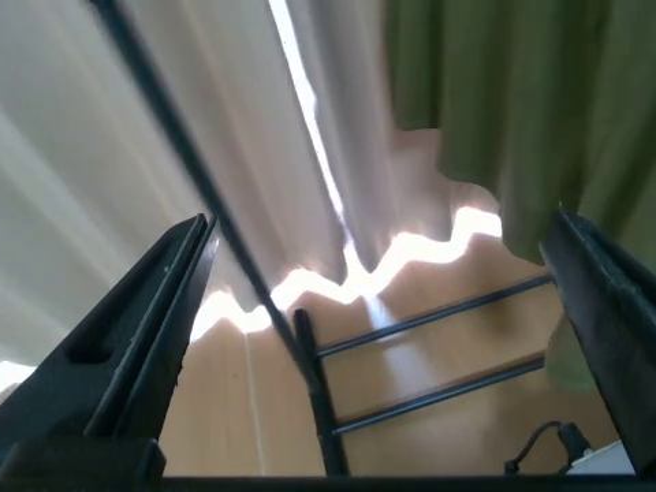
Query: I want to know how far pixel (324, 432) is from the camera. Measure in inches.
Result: Maybe 31.8 inches.
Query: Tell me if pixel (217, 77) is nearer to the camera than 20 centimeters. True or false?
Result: false
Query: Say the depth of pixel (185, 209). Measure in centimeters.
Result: It's about 72.6 centimeters away.
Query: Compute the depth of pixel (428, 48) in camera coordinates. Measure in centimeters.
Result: Pixel (428, 48) sits about 50.0 centimeters away.
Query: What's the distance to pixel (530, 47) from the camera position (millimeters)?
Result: Looks like 366 millimeters.
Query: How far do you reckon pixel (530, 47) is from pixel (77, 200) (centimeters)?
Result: Around 62.5 centimeters.
